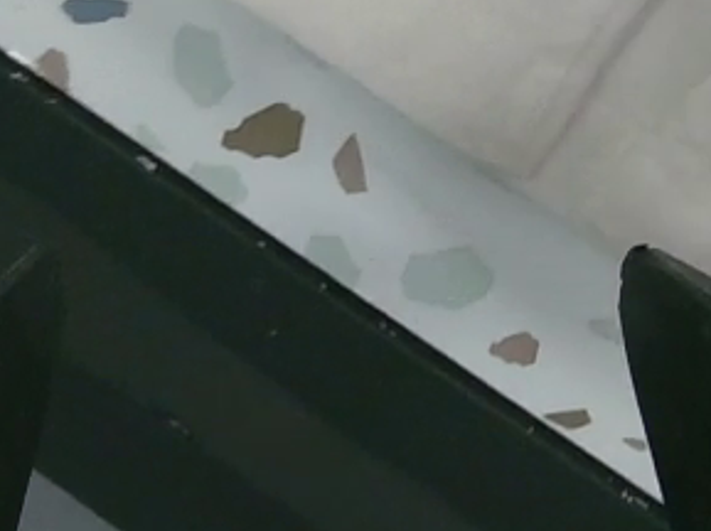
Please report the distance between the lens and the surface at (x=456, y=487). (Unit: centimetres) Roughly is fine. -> ~24 cm.
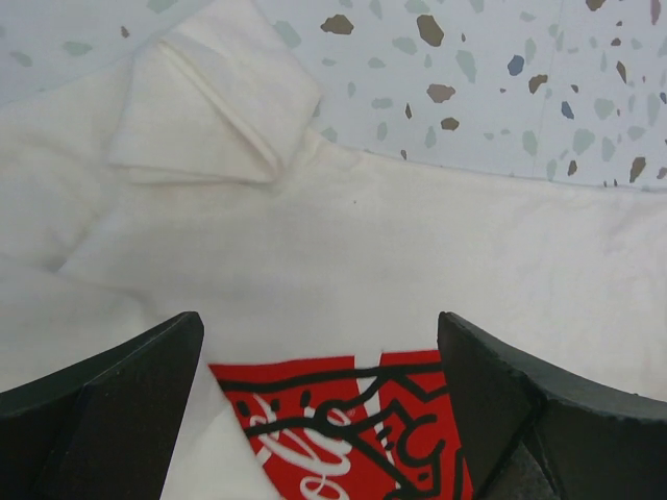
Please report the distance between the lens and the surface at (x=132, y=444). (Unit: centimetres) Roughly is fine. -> ~10 cm.
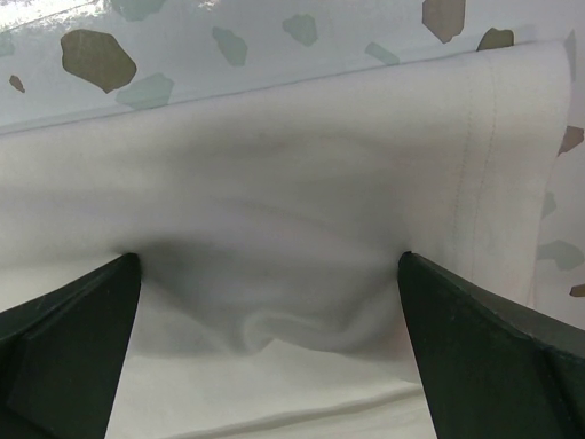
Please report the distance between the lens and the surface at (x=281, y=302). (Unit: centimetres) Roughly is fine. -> ~16 cm.
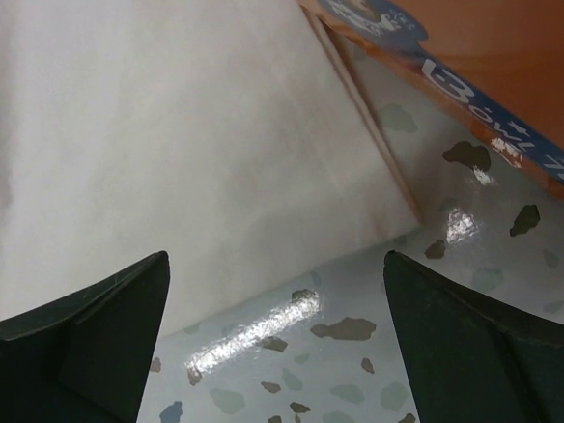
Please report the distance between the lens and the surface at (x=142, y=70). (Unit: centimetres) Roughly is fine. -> ~19 cm.
